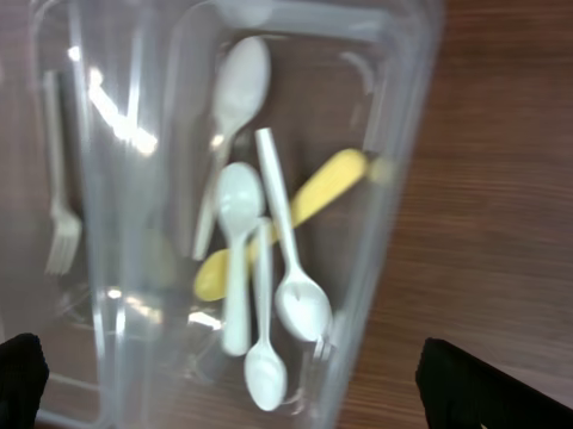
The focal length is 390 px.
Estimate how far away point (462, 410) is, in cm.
7.9
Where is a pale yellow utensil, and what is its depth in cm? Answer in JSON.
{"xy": [342, 172], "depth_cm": 25.7}
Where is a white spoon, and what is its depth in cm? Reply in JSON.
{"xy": [246, 69], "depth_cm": 26.2}
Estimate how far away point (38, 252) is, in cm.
36.7
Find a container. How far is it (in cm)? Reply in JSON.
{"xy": [145, 374], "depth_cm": 36.5}
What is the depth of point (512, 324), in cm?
26.1
